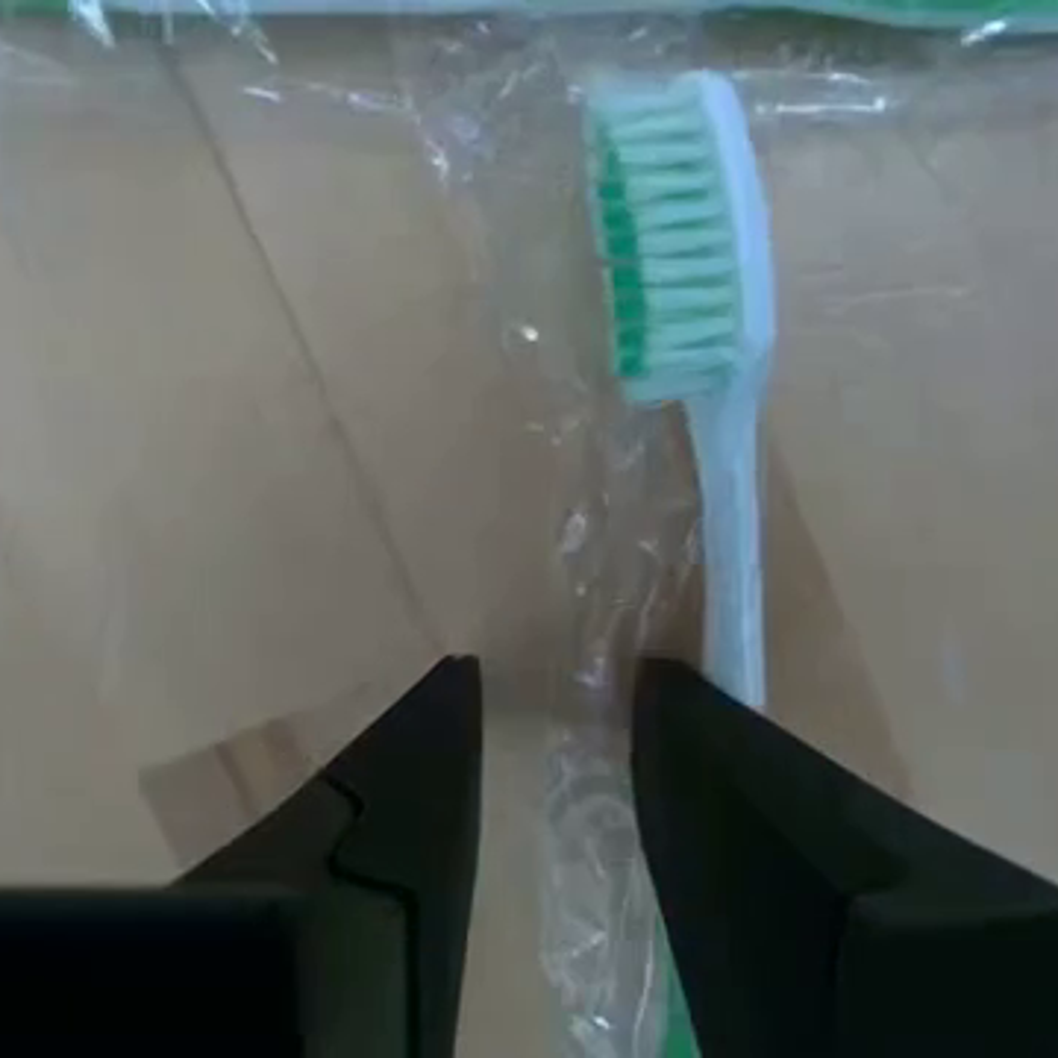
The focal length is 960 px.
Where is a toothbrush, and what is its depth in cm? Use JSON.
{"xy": [674, 177], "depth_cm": 9.1}
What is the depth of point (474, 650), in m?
0.11
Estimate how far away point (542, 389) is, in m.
0.10
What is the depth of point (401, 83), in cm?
10.0
